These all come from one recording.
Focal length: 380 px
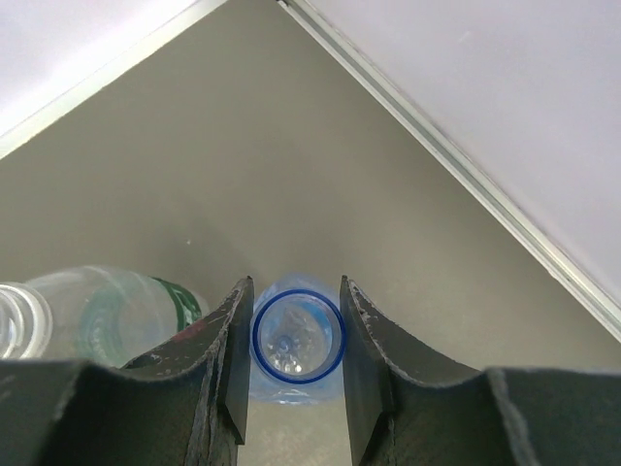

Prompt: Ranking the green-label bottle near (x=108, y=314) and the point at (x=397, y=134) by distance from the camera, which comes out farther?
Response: The point at (x=397, y=134) lies farther out.

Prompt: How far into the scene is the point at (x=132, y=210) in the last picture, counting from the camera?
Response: The camera is 35.9 centimetres from the point at (x=132, y=210) in the last picture.

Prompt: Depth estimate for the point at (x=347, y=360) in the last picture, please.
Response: Approximately 12.0 centimetres.

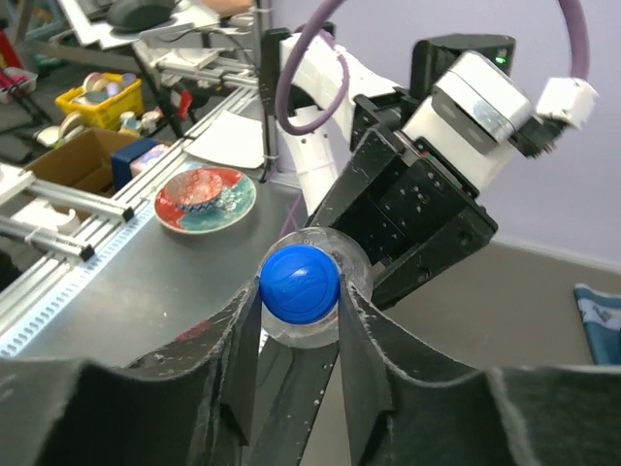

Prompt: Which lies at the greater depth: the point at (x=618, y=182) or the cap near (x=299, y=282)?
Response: That's the point at (x=618, y=182).

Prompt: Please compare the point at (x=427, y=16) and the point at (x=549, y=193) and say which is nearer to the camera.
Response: That would be the point at (x=427, y=16).

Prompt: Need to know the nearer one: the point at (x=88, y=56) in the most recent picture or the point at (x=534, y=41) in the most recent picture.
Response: the point at (x=534, y=41) in the most recent picture

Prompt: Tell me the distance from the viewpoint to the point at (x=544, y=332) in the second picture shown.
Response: Roughly 62.4 centimetres.

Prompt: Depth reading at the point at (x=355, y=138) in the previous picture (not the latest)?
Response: Close to 37.9 centimetres.

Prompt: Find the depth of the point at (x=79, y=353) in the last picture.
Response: Somewhere near 59.2 centimetres.

